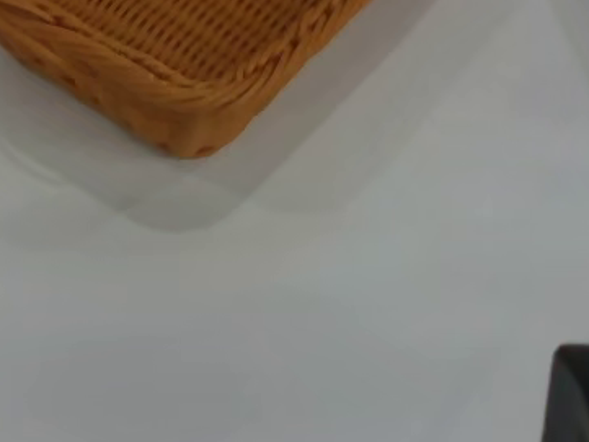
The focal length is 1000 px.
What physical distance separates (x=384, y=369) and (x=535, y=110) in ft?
0.54

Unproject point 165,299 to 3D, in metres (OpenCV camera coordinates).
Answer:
(-0.055, 0.033, 0.423)

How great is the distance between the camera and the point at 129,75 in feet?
1.23

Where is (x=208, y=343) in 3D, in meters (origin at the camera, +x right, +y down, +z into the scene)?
(-0.036, 0.051, 0.414)

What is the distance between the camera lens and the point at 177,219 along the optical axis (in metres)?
0.44

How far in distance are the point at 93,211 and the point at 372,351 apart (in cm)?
13.7

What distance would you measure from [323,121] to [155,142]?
0.09m

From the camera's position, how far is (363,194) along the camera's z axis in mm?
462

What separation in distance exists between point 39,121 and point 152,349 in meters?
0.13

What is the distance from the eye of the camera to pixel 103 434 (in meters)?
0.39

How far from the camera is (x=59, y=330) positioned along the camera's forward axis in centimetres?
41.0

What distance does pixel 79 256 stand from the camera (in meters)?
0.43

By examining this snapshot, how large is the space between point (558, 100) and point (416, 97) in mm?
71

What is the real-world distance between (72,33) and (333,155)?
0.472ft

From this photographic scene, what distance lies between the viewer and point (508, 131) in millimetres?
490

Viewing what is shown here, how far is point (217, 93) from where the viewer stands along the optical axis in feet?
1.23

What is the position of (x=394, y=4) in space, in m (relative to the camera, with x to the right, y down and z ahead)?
(0.052, -0.115, 0.529)

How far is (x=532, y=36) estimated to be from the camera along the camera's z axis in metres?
0.53
